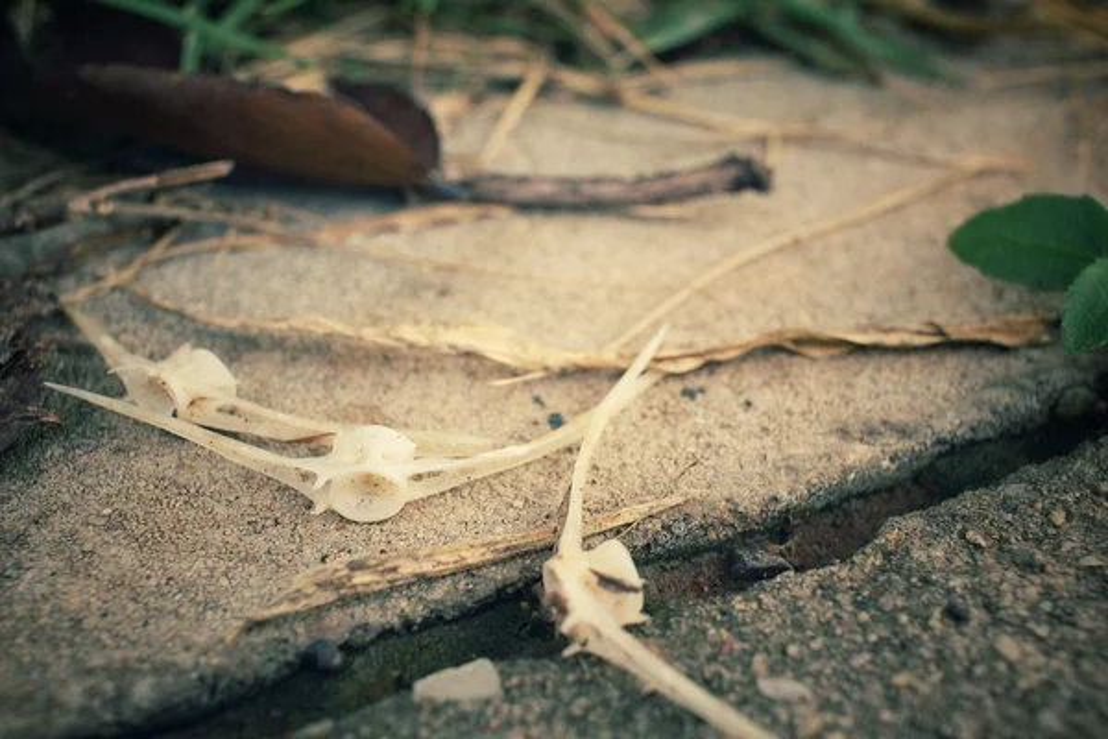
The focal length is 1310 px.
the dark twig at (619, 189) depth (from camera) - 17.8 cm
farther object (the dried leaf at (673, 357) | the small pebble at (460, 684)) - The dried leaf
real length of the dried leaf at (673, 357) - 10.4 cm
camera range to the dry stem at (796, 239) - 17.5 cm
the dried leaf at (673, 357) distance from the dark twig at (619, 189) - 3.7 cm
